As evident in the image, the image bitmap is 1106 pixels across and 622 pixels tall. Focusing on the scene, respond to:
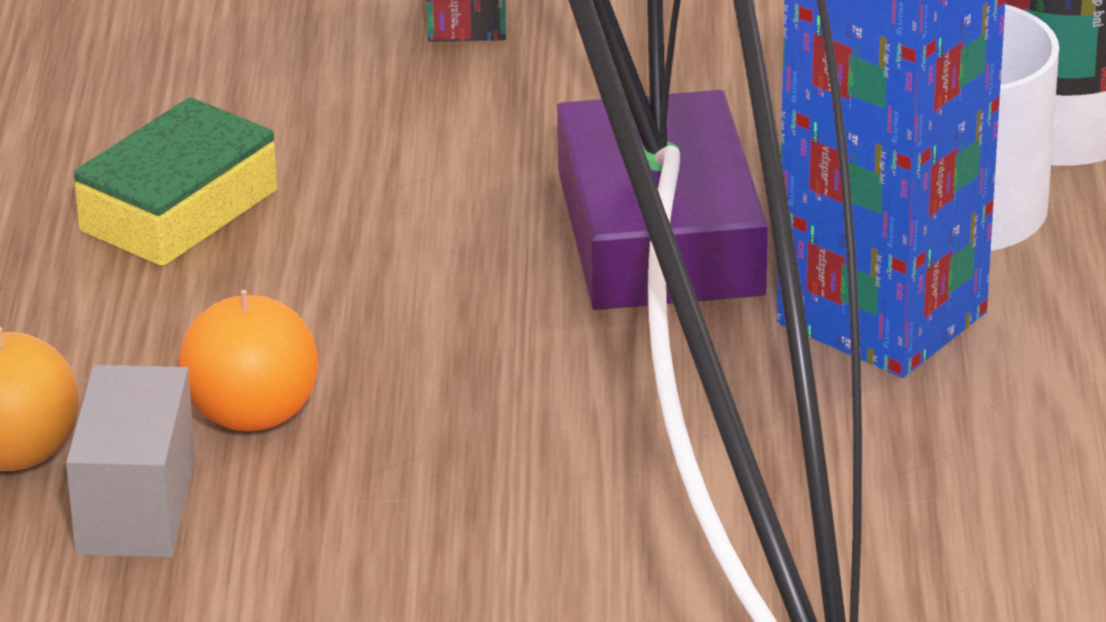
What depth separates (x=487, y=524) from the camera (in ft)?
5.58

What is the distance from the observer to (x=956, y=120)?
1.74 metres

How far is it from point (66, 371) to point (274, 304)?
3.80 inches

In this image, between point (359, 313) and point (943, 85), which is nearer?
point (943, 85)

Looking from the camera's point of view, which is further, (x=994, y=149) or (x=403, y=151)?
(x=403, y=151)

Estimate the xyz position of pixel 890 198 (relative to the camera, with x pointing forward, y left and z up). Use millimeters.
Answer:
(1738, -149, 50)

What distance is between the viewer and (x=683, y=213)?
5.984 ft

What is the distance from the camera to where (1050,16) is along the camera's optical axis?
1.89 metres

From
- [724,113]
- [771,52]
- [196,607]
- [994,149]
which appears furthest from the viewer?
[771,52]

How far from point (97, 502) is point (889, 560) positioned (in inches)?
13.26

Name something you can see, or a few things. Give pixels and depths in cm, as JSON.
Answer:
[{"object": "block", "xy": [131, 460], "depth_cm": 165.9}]

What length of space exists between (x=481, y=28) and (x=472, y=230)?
17.8 cm

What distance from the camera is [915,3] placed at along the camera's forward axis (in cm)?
167.6

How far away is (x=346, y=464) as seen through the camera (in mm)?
1737

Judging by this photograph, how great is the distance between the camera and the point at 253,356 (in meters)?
1.72

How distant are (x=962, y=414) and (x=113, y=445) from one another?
381mm

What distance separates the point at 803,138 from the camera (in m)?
1.76

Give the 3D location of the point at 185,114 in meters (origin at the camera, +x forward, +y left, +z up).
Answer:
(1.915, 0.178, 0.095)
